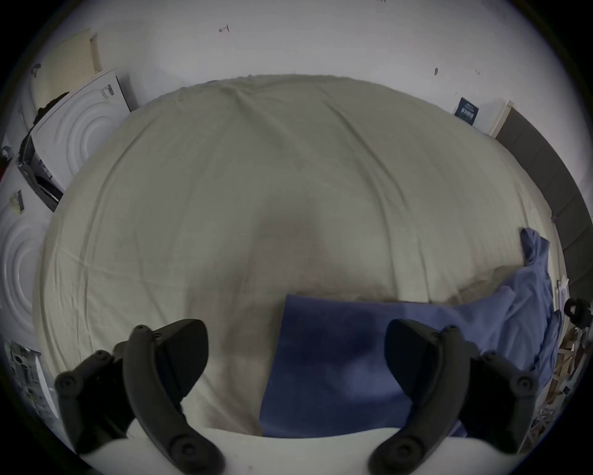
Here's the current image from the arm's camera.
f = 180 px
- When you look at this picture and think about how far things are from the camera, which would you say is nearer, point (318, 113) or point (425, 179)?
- Point (425, 179) is the nearer one.
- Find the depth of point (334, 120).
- It's roughly 22.1 cm from the lens.
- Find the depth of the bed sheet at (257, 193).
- Roughly 14.7 cm.
